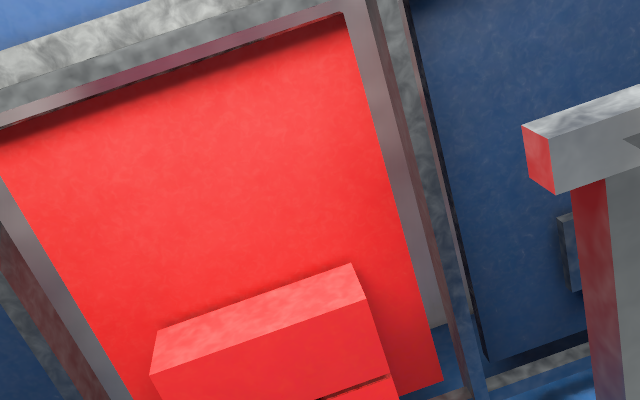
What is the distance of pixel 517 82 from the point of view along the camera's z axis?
163.6 centimetres

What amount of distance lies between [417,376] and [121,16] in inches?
59.64

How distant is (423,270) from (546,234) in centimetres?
77.9

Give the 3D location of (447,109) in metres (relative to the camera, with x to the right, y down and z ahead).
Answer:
(0.375, -0.266, 1.634)

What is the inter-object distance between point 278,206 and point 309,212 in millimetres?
97

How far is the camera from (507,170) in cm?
174.2

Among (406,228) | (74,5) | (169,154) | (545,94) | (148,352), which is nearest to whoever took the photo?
(74,5)

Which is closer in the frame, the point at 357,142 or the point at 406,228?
the point at 357,142

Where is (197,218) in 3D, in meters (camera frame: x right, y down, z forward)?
(-0.362, 0.055, 1.642)

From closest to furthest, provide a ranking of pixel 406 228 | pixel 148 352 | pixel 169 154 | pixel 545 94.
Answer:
pixel 169 154
pixel 545 94
pixel 148 352
pixel 406 228

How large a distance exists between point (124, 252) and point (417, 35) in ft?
3.453

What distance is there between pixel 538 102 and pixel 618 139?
112.9cm

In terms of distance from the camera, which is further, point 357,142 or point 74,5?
point 357,142

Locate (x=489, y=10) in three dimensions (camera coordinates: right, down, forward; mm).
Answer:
(471, -526, 1543)

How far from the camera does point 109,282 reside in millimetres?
1677

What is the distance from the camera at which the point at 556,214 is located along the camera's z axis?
183.3cm

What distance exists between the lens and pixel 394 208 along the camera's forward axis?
1.731 metres

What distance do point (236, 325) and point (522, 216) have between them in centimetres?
97.7

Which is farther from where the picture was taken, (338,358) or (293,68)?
(338,358)

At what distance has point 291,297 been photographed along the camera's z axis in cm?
167.2

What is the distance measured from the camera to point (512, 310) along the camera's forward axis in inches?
77.03

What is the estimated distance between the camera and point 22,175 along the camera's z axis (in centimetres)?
151.6

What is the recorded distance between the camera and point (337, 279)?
1.684m
